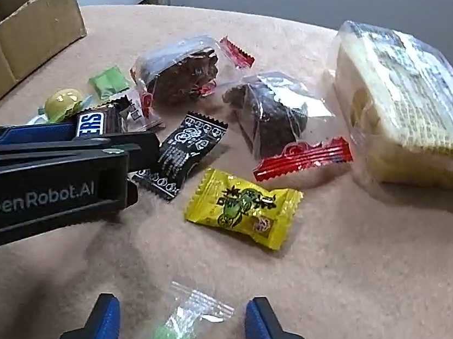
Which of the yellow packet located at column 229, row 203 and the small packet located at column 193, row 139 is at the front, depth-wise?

the yellow packet

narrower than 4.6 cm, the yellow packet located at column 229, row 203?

yes

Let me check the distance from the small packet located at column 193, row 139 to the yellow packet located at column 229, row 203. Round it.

4 cm

